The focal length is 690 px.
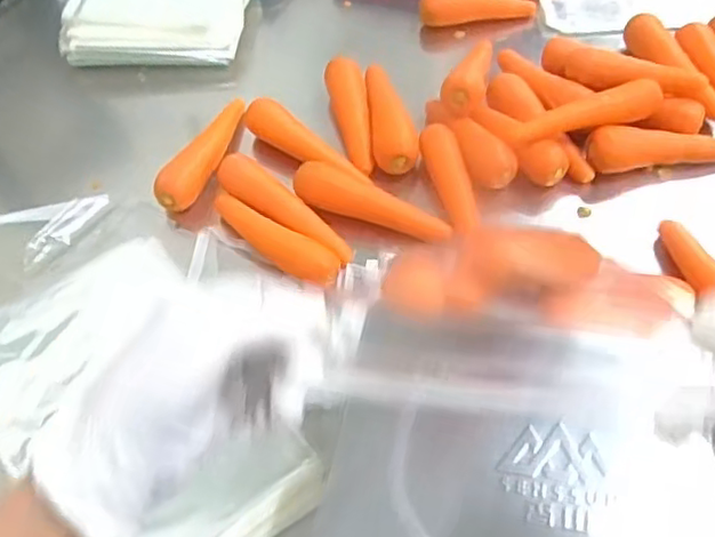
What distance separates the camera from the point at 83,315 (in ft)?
2.117

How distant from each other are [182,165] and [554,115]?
1.292ft

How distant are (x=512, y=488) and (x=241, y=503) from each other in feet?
0.726

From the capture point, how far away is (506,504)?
43.7 cm

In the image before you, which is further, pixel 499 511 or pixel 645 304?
pixel 645 304

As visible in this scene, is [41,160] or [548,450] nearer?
[548,450]

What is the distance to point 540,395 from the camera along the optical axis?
48.0 cm

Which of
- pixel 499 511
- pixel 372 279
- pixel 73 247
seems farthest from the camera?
pixel 73 247

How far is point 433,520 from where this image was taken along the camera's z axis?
0.433 meters

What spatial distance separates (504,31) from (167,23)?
1.444 ft

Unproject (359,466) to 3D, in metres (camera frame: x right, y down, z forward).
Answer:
(0.001, 0.132, 0.459)

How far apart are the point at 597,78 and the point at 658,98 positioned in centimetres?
7.9

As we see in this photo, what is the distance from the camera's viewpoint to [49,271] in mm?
684

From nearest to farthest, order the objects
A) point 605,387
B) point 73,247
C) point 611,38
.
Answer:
point 605,387 → point 73,247 → point 611,38

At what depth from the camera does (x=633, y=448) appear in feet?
1.486

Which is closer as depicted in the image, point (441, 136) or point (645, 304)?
point (645, 304)

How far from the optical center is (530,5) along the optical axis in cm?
91.6

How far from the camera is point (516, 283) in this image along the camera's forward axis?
527 mm

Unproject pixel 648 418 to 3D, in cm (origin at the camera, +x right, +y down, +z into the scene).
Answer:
(19.4, 10.0, 46.0)

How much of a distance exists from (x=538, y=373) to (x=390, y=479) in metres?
0.131

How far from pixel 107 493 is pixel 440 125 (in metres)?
0.557

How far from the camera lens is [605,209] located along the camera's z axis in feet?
2.404

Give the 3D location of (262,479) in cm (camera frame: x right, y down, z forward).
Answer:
(-7.7, 16.9, 55.4)
